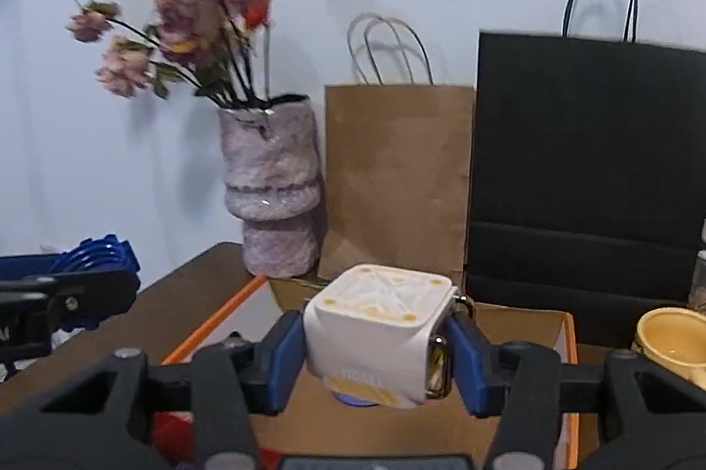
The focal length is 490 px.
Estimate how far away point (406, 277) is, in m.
0.150
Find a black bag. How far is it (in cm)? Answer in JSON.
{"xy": [592, 136], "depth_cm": 44.5}
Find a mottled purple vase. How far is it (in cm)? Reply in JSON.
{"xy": [266, 145], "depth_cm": 59.1}
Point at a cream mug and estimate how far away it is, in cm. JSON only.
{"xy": [684, 341], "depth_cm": 39.5}
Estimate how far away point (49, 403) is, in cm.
6.4
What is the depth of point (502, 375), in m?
0.096
